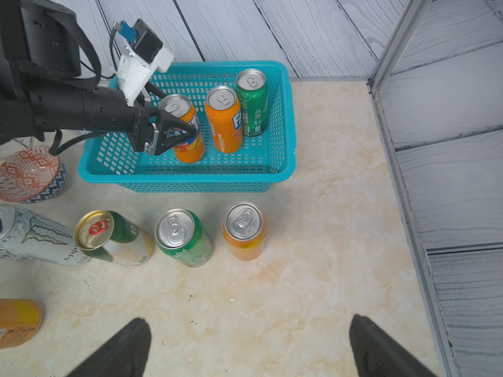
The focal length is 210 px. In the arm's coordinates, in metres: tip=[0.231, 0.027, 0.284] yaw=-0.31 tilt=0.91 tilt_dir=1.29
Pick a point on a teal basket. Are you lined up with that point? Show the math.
Teal basket: pixel (258, 153)
Going straight down, the gripper lands at: (256, 312)
Error right in the image ≈ 0.004 m
Error up in the image ≈ 0.286 m
Image right, in the arm's axes = (cos(yaw), sin(yaw)) = (cos(-0.31), sin(-0.31)) = (0.952, -0.305)
Image up, in the arm's axes = (-sin(yaw), cos(yaw)) = (0.305, 0.952)
Move = error right * image right + error up * image up = 0.004 * (0.952, -0.305) + 0.286 * (0.305, 0.952) = (0.091, 0.271) m
Goal = tip + move = (0.231, 0.027) + (0.091, 0.271) = (0.322, 0.298) m
Distance to move = sqrt(0.091^2 + 0.271^2) = 0.286 m
Lined up (within 0.02 m)? 0.286 >= 0.02, so no
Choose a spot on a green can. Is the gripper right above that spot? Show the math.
Green can: pixel (251, 88)
Going straight down, the gripper lands at: (256, 312)
Error right in the image ≈ -0.007 m
Error up in the image ≈ 0.334 m
Image right, in the arm's axes = (cos(yaw), sin(yaw)) = (cos(-0.31), sin(-0.31)) = (0.952, -0.305)
Image up, in the arm's axes = (-sin(yaw), cos(yaw)) = (0.305, 0.952)
Move = error right * image right + error up * image up = -0.007 * (0.952, -0.305) + 0.334 * (0.305, 0.952) = (0.095, 0.320) m
Goal = tip + move = (0.231, 0.027) + (0.095, 0.320) = (0.326, 0.347) m
Distance to move = sqrt(0.095^2 + 0.320^2) = 0.334 m
Lined up (within 0.02 m)? 0.334 >= 0.02, so no
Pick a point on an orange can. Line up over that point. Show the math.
Orange can: pixel (222, 106)
Going straight down, the gripper lands at: (256, 312)
Error right in the image ≈ -0.057 m
Error up in the image ≈ 0.292 m
Image right, in the arm's axes = (cos(yaw), sin(yaw)) = (cos(-0.31), sin(-0.31)) = (0.952, -0.305)
Image up, in the arm's axes = (-sin(yaw), cos(yaw)) = (0.305, 0.952)
Move = error right * image right + error up * image up = -0.057 * (0.952, -0.305) + 0.292 * (0.305, 0.952) = (0.035, 0.295) m
Goal = tip + move = (0.231, 0.027) + (0.035, 0.295) = (0.266, 0.322) m
Distance to move = sqrt(0.035^2 + 0.295^2) = 0.297 m
Lined up before moving (within 0.02 m)? 0.297 >= 0.02, so no
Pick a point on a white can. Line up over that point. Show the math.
White can: pixel (8, 228)
Going straight down, the gripper lands at: (256, 312)
Error right in the image ≈ -0.301 m
Error up in the image ≈ 0.083 m
Image right, in the arm's axes = (cos(yaw), sin(yaw)) = (cos(-0.31), sin(-0.31)) = (0.952, -0.305)
Image up, in the arm's axes = (-sin(yaw), cos(yaw)) = (0.305, 0.952)
Move = error right * image right + error up * image up = -0.301 * (0.952, -0.305) + 0.083 * (0.305, 0.952) = (-0.261, 0.171) m
Goal = tip + move = (0.231, 0.027) + (-0.261, 0.171) = (-0.030, 0.198) m
Distance to move = sqrt((-0.261)^2 + 0.171^2) = 0.312 m
Lined up before moving (within 0.02 m)? 0.312 >= 0.02, so no
